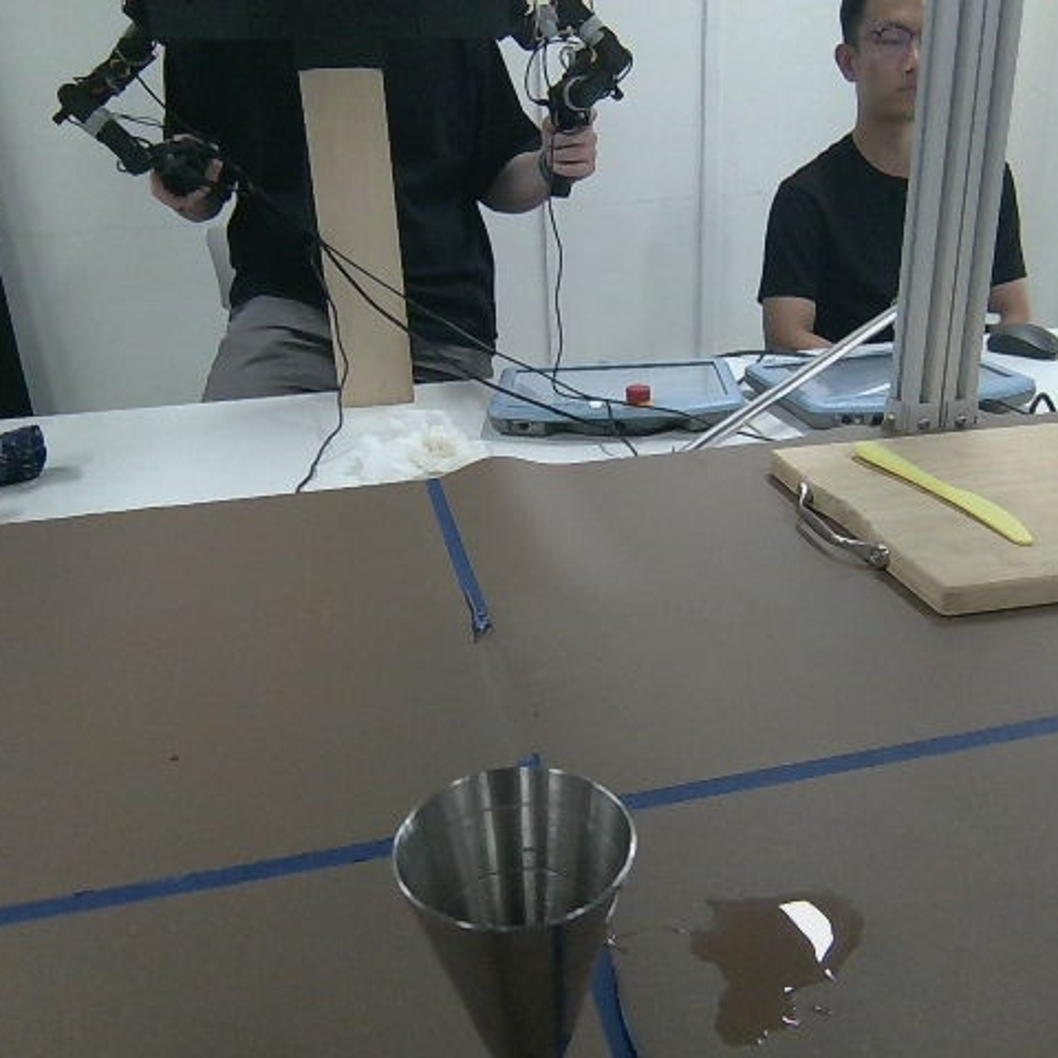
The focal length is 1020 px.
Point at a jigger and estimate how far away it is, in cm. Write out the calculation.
Location: (512, 860)
Edge pixels: (463, 999), (540, 769)
Apparent size = sqrt((540 - 463)**2 + (999 - 769)**2) = 243 px
Actual size ~ 4.8 cm
Distance = focal length * actual size / apparent size = 1020 * 4.8 / 243 = 20.1 cm
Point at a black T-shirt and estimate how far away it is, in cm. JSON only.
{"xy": [840, 210], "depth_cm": 182.2}
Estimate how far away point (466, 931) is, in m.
0.181
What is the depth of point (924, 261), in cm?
74.7
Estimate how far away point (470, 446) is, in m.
1.097
